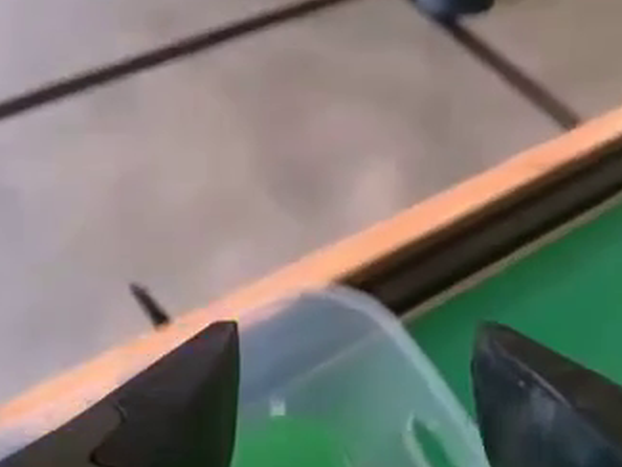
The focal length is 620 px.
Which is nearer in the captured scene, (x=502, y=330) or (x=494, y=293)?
(x=502, y=330)

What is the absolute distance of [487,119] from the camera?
160.5 centimetres

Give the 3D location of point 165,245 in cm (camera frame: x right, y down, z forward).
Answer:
(-32.0, 2.8, 135.9)

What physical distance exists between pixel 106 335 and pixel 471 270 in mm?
1094

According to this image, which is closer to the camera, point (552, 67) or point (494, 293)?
point (494, 293)

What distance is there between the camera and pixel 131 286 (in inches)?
50.80

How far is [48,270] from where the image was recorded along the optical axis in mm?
1322

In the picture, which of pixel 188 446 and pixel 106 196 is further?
pixel 106 196

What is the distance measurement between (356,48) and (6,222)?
103.4cm

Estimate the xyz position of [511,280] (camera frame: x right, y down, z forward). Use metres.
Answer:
(0.085, 0.020, 0.264)

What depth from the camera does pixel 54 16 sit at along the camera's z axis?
6.116ft

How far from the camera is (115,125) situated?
1.586 meters

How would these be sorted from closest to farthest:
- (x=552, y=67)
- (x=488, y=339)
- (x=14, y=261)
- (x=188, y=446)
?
(x=188, y=446) → (x=488, y=339) → (x=14, y=261) → (x=552, y=67)

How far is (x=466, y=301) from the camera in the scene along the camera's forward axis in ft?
0.844

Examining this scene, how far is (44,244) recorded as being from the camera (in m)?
1.364

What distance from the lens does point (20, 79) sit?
168.6 centimetres

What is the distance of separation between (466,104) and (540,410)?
1.646 metres

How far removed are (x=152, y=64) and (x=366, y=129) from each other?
645 millimetres

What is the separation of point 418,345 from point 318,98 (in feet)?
4.793

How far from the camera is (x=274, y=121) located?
62.86 inches

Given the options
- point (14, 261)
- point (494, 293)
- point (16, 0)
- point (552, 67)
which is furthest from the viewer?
point (16, 0)

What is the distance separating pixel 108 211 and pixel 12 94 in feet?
1.701

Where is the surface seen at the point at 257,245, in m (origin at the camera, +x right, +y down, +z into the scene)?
(-0.118, 0.028, 1.358)
